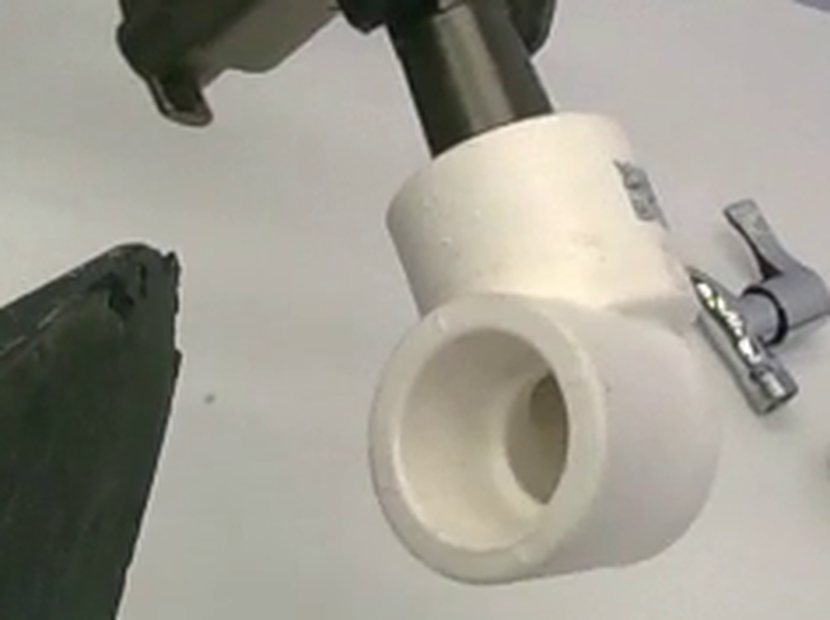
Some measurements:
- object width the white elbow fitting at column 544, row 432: 4.0 centimeters
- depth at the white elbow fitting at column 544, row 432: 16.9 centimeters
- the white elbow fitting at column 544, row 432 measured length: 5.6 centimeters
